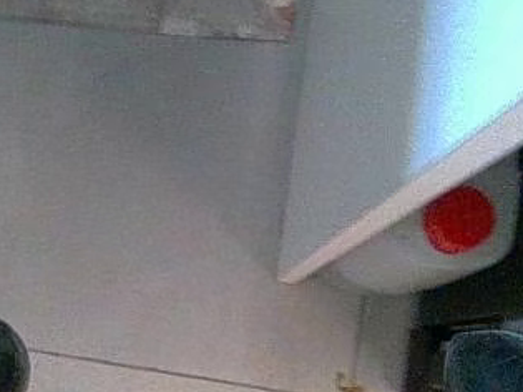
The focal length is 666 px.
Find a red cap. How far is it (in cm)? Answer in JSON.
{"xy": [457, 219], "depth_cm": 43.7}
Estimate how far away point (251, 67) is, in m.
0.68
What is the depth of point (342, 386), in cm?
64.6
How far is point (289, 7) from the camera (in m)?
0.68
